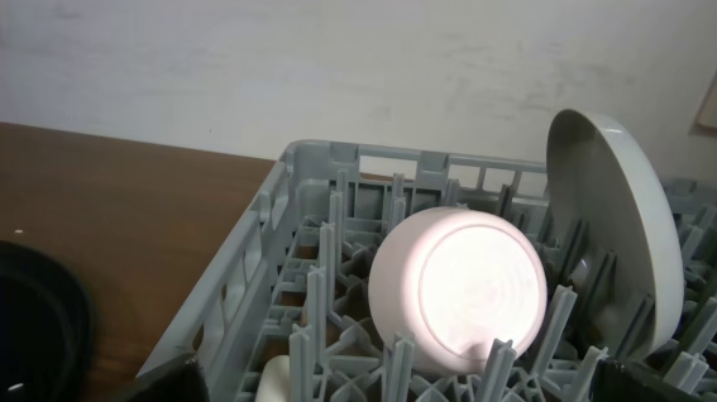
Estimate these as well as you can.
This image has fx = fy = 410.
* **closer object to fingertips the plate seen at (618, 228) vs the bowl seen at (467, 291):** The bowl.
